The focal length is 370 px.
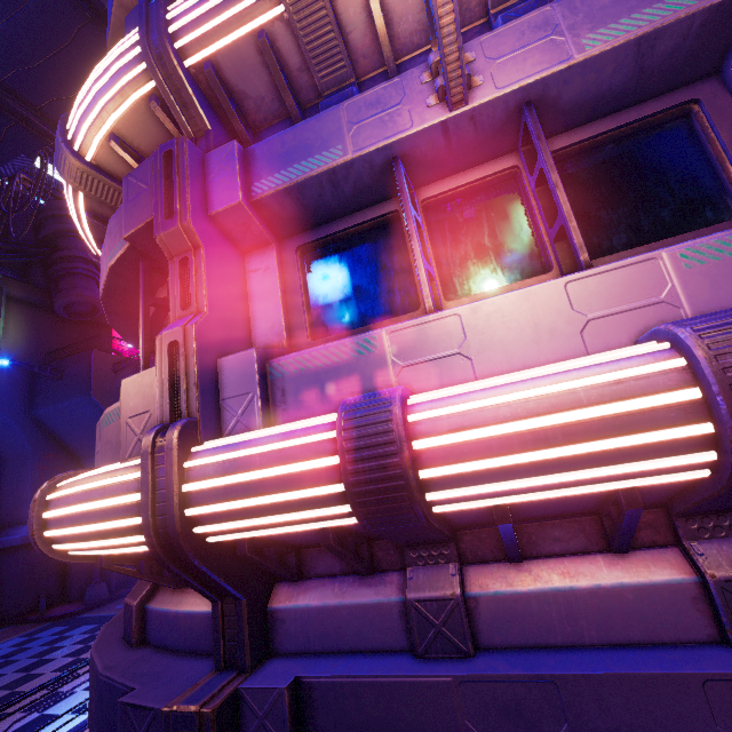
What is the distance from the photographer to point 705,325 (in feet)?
5.82

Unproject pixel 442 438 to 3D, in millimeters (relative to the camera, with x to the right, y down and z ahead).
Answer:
(426, 407, 2051)

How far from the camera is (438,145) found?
332cm

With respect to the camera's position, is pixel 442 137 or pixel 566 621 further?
pixel 442 137

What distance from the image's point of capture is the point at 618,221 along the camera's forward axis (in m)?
3.18

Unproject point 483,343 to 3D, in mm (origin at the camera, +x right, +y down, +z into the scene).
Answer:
(845, -161, 2639)

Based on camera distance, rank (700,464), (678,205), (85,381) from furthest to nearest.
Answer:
1. (85,381)
2. (678,205)
3. (700,464)

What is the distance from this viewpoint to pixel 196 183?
3.56 m

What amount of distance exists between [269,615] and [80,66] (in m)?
13.8

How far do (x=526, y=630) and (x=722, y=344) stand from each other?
210 centimetres

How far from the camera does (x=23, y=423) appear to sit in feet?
69.4

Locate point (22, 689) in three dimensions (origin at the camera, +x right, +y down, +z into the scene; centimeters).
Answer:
(-1012, 952, 1078)

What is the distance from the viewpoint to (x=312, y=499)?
7.50 ft

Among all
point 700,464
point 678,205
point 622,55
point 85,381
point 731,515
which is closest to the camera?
point 700,464

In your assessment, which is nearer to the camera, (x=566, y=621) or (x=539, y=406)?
(x=539, y=406)

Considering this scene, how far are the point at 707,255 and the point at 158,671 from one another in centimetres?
509

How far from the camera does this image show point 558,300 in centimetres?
253

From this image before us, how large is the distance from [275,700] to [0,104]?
51.2 feet

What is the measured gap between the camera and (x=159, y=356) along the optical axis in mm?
3105

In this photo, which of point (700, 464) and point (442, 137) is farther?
point (442, 137)

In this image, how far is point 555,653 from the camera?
2.32 m

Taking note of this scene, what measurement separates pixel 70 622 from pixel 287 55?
77.5 feet

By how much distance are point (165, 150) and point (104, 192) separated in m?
2.22
